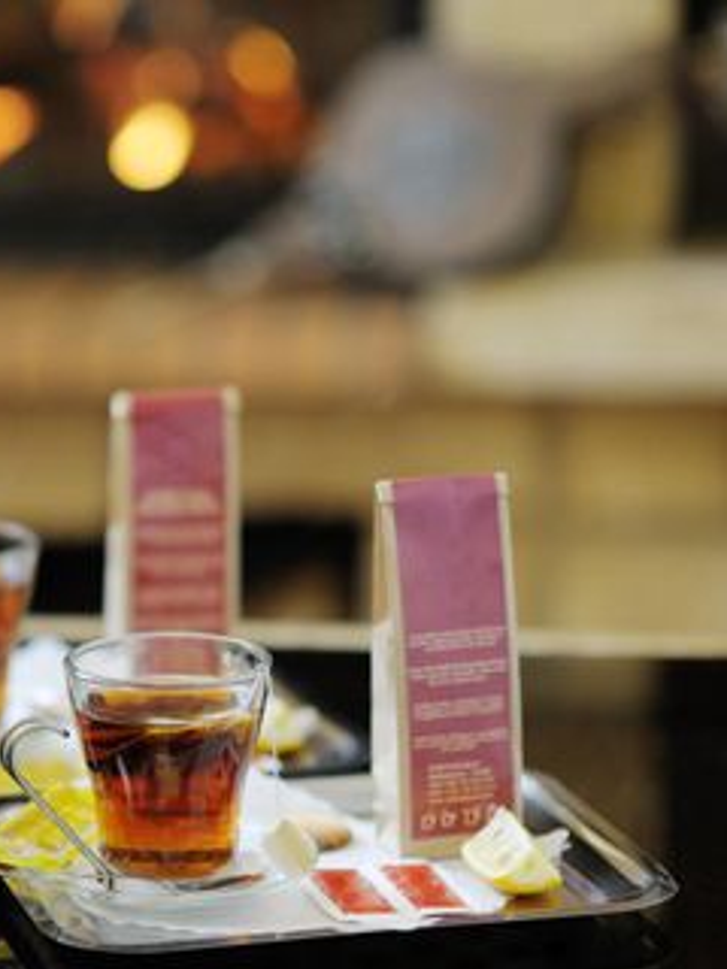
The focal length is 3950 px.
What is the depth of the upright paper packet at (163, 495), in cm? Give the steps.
Edges: (173, 390), (171, 631)
Actual size ≈ 11.0 cm
Size in pixels = √((173 − 171)² + (631 − 390)²) = 241 px
Depth = focal length × actual size ÷ size in pixels = 3950 × 11.0 ÷ 241 = 180.3 cm
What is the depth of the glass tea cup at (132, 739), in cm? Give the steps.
Edges: (0, 751), (255, 751)
Actual size ≈ 10.1 cm
Size in pixels = 255 − 0 = 255 px
Depth = focal length × actual size ÷ size in pixels = 3950 × 10.1 ÷ 255 = 156.5 cm
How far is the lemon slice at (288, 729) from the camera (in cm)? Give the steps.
Edges: (289, 696), (275, 757)
Actual size ≈ 2.8 cm
Size in pixels = √((289 − 275)² + (757 − 696)²) = 63 px
Depth = focal length × actual size ÷ size in pixels = 3950 × 2.8 ÷ 63 = 175.6 cm
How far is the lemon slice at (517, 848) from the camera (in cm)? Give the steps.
Edges: (460, 848), (562, 848)
Actual size ≈ 4.0 cm
Size in pixels = 562 − 460 = 102 px
Depth = focal length × actual size ÷ size in pixels = 3950 × 4.0 ÷ 102 = 154.9 cm
